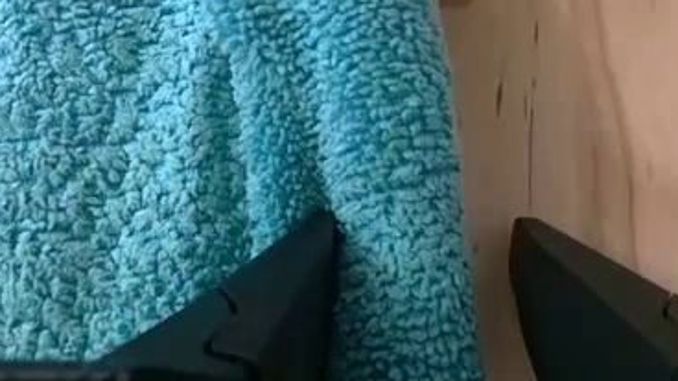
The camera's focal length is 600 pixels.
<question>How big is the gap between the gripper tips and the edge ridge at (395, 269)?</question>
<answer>16 millimeters</answer>
